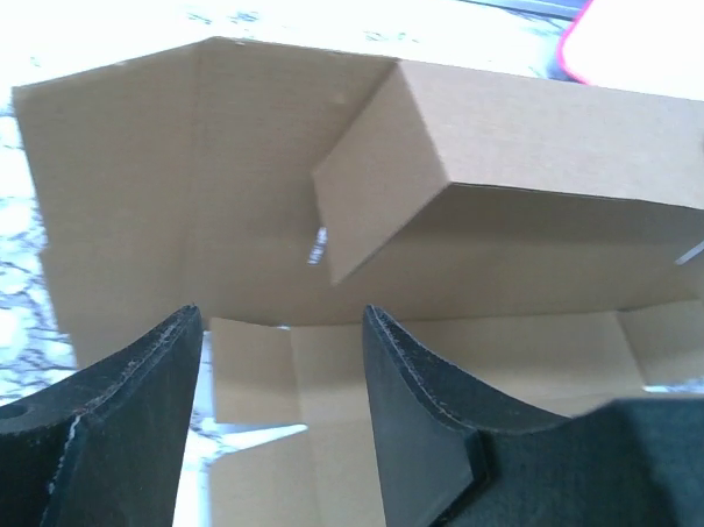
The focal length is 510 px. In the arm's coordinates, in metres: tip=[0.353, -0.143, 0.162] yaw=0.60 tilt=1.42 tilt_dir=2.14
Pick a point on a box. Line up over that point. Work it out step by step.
Box: at (500, 229)
Going straight down, the gripper lands at: (222, 425)
Gap right in the picture ≈ 0.126 m
Gap up in the picture ≈ 0.085 m
Picture right, in the arm's axes = (cos(yaw), sin(yaw)) = (cos(0.60), sin(0.60)) = (0.825, 0.565)
Picture up, in the arm's axes = (-sin(yaw), cos(yaw)) = (-0.565, 0.825)
Move = gap right × picture right + gap up × picture up = 0.126 × (0.825, 0.565) + 0.085 × (-0.565, 0.825) = (0.056, 0.141) m
New position = tip + move = (0.353, -0.143) + (0.056, 0.141) = (0.409, -0.002) m
Distance to move = √(0.056² + 0.141²) = 0.152 m
Lined up before moving (within 0.02 m)? 0.152 ≥ 0.02, so no
